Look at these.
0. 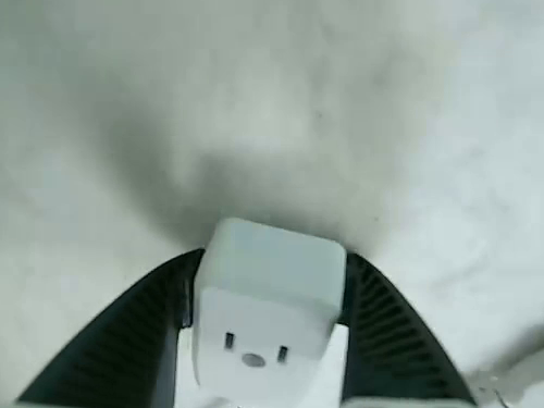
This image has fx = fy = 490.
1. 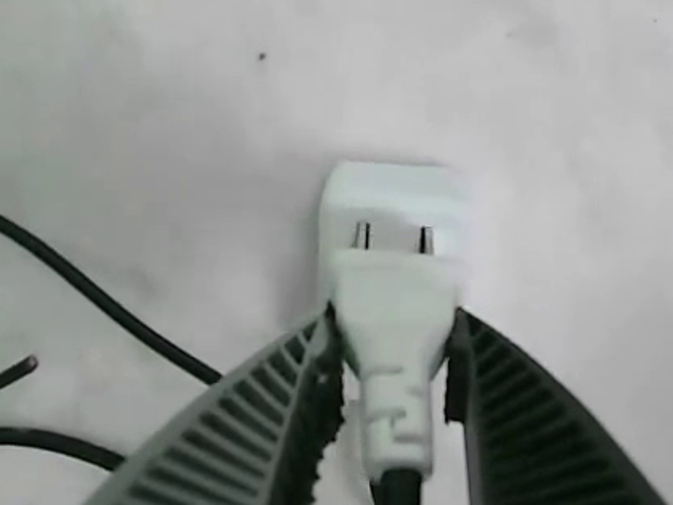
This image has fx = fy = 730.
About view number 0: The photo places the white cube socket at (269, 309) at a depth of 0.107m.
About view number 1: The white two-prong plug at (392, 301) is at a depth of 0.125m.
